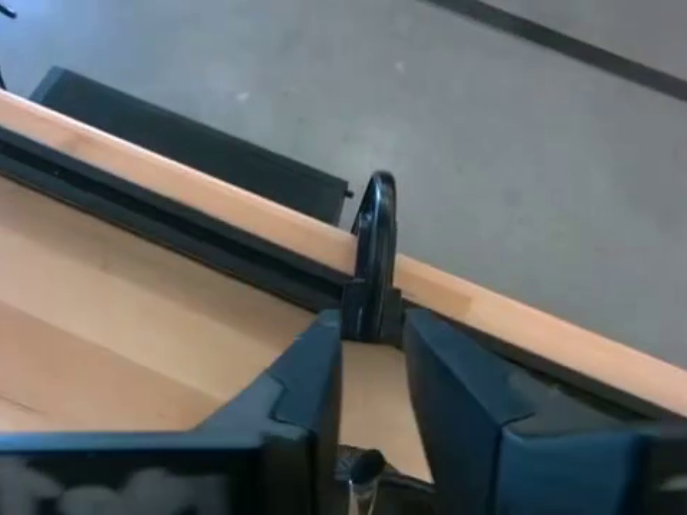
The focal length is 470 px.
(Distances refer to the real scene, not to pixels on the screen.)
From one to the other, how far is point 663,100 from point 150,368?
162.5 centimetres

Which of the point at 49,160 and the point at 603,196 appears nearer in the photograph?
the point at 49,160

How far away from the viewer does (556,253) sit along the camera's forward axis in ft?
3.926

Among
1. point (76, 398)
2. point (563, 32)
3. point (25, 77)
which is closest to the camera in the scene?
point (76, 398)

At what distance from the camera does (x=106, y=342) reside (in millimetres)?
210

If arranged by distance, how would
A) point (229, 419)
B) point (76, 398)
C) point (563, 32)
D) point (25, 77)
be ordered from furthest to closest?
point (563, 32)
point (25, 77)
point (76, 398)
point (229, 419)

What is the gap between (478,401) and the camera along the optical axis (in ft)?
0.220

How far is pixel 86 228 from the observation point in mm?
223

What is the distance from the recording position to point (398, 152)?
1.236 meters

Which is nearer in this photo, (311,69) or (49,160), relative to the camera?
(49,160)

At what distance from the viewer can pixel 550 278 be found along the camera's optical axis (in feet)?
3.864

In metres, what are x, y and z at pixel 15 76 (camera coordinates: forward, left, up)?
(1.192, 0.862, 0.475)

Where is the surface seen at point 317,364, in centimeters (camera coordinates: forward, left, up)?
(7.6, 0.4, -1.7)

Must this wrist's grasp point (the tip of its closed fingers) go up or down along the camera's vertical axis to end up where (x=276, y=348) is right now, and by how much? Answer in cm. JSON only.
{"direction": "down", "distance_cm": 2.4}

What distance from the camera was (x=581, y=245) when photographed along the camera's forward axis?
121.0 cm

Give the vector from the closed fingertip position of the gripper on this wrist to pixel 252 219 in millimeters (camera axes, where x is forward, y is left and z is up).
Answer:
(113, 52, 36)

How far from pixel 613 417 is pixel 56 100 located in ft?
4.395

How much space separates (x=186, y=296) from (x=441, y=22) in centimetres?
140.0

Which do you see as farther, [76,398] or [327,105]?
[327,105]

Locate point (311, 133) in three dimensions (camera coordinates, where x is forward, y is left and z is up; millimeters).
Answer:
(1226, 86, 327)

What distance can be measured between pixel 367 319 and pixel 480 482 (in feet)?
0.425

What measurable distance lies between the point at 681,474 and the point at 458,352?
46mm

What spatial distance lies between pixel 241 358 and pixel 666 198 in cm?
142.1

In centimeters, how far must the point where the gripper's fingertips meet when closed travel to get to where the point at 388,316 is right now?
8.9

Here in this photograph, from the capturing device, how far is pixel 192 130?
3.776ft

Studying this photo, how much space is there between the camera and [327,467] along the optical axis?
0.256 ft

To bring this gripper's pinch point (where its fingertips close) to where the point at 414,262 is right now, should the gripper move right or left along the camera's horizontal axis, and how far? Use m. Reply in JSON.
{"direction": "right", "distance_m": 0.026}
